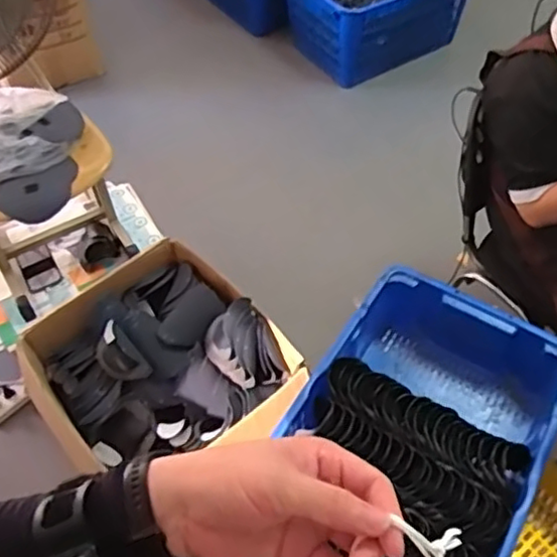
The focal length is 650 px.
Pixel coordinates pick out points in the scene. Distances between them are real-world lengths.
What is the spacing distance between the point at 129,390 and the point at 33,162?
0.534m

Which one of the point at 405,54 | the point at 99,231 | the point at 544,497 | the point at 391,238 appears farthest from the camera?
the point at 405,54

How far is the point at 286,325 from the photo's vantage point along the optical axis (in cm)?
233.1

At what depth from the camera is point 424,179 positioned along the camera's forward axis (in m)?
2.201

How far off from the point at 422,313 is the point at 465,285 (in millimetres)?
258

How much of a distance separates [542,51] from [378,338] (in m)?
0.680

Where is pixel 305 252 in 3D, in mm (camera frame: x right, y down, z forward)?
(102, -96, 2347)

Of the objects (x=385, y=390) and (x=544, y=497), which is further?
(x=544, y=497)

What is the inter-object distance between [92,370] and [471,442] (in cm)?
83.0

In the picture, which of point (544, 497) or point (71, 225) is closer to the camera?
point (544, 497)

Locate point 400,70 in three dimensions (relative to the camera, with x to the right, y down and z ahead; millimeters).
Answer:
(512, -876, 2640)

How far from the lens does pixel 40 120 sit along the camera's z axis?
1.504 m

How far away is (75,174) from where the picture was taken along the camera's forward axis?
1486 mm

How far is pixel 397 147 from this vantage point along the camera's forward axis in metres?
2.255

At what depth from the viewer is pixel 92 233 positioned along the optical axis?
5.860ft

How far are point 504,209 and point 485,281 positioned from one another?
26.3 cm

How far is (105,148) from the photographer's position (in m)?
1.513

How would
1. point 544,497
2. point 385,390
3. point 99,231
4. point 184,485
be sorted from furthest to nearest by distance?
point 99,231
point 544,497
point 385,390
point 184,485

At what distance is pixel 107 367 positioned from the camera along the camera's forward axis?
147.6cm

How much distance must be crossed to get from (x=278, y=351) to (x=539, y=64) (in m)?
0.805

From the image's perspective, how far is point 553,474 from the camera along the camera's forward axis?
1.362 meters

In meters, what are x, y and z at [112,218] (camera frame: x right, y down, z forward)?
(-0.449, -0.167, 1.822)

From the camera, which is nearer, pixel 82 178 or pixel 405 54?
pixel 82 178
